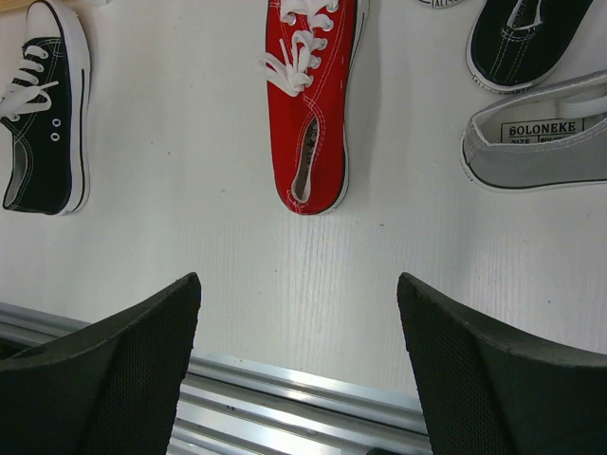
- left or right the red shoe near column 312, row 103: Right
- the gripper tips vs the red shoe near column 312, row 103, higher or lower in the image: Lower
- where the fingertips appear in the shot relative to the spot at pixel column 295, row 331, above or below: Above
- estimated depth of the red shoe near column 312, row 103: 27.7 cm
